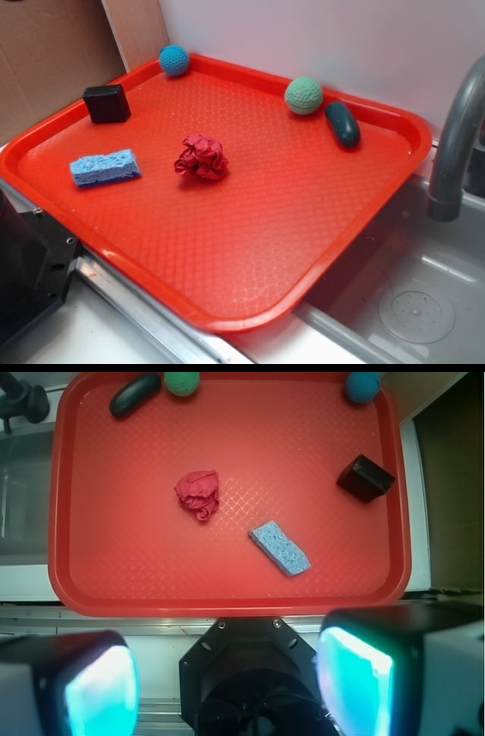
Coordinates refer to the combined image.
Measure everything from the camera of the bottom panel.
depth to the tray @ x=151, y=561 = 28.3 cm.
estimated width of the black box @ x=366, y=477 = 4.9 cm.
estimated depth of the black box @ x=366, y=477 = 25.4 cm.
